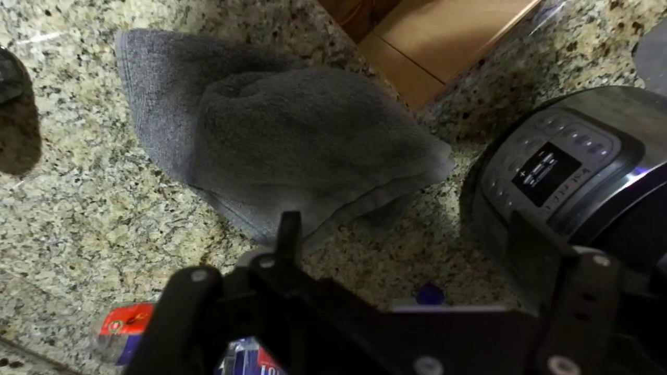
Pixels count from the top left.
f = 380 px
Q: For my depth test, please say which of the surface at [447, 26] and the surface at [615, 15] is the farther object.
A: Measured from the camera, the farther of the surface at [447, 26] and the surface at [615, 15] is the surface at [447, 26].
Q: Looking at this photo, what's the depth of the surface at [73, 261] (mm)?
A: The range from the camera to the surface at [73, 261] is 466 millimetres.
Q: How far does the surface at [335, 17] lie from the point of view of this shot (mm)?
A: The depth of the surface at [335, 17] is 1135 millimetres.
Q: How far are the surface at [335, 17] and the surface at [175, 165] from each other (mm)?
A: The distance separating the surface at [335, 17] and the surface at [175, 165] is roughly 932 millimetres.
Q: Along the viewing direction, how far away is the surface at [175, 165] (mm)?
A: The camera is separated from the surface at [175, 165] by 355 millimetres.
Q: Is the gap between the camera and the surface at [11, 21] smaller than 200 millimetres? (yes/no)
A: No
